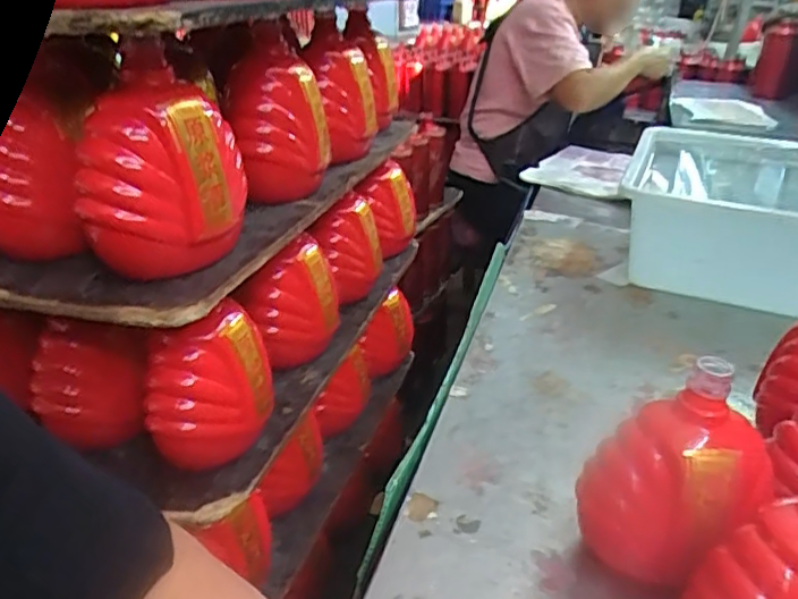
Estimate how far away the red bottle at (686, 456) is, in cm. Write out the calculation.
Edges: (579, 522), (734, 369)
Physical span: about 15.4 cm
Span in the image = sqrt((734 - 579)^2 + (522 - 369)^2) = 218 px
Focal length: about 670 px
Depth = focal length * physical span / span in the image = 670 * 15.4 / 218 = 47.3 cm
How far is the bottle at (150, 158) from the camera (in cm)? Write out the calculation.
Edges: (159, 37), (159, 279)
Physical span: about 16.5 cm
Span in the image = 279 - 37 = 242 px
Depth = focal length * physical span / span in the image = 670 * 16.5 / 242 = 45.7 cm
